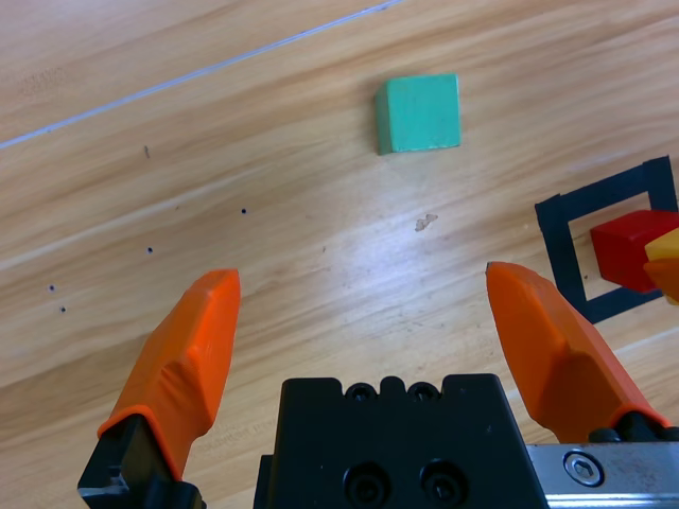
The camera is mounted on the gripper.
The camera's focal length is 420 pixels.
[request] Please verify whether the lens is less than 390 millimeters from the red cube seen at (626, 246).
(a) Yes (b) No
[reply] a
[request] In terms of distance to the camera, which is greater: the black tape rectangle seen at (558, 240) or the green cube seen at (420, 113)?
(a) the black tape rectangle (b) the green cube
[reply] a
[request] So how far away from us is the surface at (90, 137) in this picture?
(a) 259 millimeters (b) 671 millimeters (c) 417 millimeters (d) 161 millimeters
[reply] a
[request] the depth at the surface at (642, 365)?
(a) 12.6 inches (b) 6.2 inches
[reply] a
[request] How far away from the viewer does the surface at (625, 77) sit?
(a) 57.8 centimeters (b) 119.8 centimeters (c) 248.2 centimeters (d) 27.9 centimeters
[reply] d
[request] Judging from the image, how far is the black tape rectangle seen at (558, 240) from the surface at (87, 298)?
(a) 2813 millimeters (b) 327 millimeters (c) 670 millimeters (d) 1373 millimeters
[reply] b
